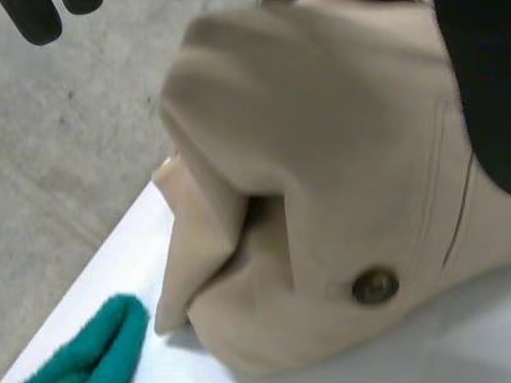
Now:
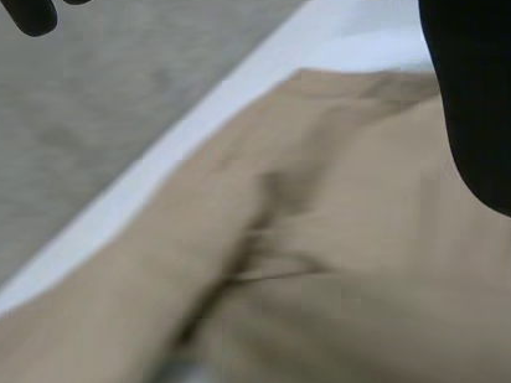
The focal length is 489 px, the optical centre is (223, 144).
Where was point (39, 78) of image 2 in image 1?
[28, 125]
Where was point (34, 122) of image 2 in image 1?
[30, 168]
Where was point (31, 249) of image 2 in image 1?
[49, 298]
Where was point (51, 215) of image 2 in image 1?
[63, 259]
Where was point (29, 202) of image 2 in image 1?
[39, 250]
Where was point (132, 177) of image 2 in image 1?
[138, 207]
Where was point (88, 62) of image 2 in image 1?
[75, 101]
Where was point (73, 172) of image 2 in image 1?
[79, 213]
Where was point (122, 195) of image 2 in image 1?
[130, 225]
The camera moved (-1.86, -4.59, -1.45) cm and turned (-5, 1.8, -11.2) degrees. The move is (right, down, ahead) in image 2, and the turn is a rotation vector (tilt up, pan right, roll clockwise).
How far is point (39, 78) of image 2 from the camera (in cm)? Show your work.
Same point in image 1: (28, 125)
Lens distortion: small
Without the rotation = (28, 125) rotated by (5, -1.8, 11.2) degrees = (20, 42)
Parallax in y = 42 − 78 = -36 px
Pixels from centre = 42 − 144 = -102 px
Depth = (focal length × move down − pixels from centre × move ahead) / parallax = (489 × (-4.59) − (-102) × (-1.45)) / (-36) = (-2244.51 − 147.9) / (-36) = -2392.41 / (-36) = 66.5 cm
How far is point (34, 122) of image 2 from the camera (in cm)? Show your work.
Same point in image 1: (30, 168)
Lens distortion: small
Without the rotation = (30, 168) rotated by (5, -1.8, 11.2) degrees = (15, 86)
Parallax in y = 86 − 122 = -36 px
Pixels from centre = 86 − 144 = -58 px
Depth = (focal length × move down − pixels from centre × move ahead) / parallax = (489 × (-4.59) − (-58) × (-1.45)) / (-36) = (-2244.51 − 84.1) / (-36) = -2328.61 / (-36) = 64.7 cm
